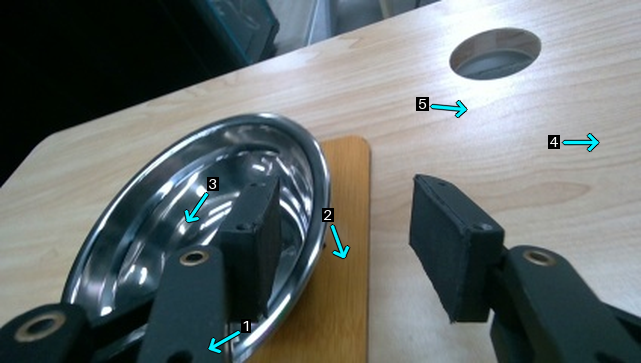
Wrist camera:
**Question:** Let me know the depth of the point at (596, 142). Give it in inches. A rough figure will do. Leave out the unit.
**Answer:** 6

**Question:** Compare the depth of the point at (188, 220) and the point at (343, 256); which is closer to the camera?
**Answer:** point at (343, 256)

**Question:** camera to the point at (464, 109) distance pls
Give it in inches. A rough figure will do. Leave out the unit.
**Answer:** 7

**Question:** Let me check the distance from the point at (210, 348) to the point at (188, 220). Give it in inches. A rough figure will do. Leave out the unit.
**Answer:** 6

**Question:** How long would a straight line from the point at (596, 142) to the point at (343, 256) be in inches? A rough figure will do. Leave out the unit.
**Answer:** 5

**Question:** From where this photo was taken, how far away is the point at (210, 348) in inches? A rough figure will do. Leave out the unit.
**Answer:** 2

